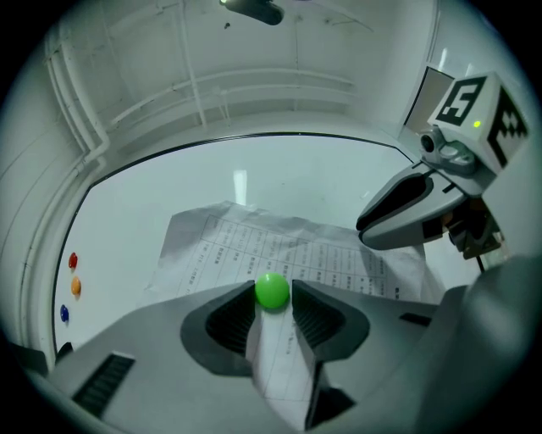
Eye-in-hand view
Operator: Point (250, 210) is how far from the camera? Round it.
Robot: 15 centimeters.
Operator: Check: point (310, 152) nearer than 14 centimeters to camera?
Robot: Nope.
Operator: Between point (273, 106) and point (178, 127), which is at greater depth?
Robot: Point (273, 106).
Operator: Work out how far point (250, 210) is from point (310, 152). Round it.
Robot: 19 centimeters.
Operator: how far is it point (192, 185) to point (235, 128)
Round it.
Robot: 145 centimeters.
